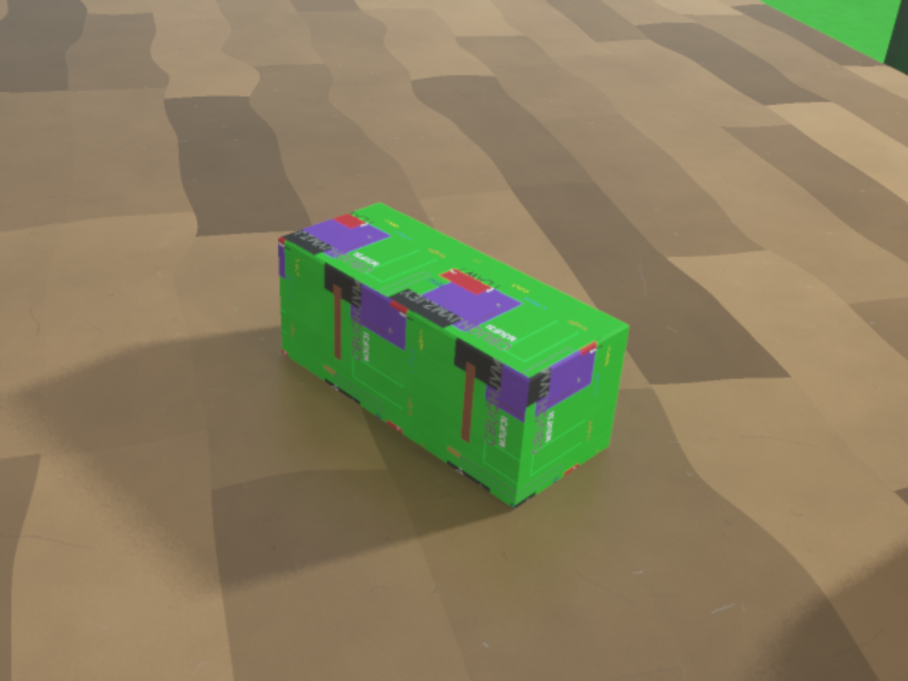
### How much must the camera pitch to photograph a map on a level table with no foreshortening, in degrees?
58

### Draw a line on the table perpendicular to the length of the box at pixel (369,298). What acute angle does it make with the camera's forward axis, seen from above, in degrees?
45

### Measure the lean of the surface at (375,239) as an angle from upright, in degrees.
90

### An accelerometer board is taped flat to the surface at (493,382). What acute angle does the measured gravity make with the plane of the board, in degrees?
0

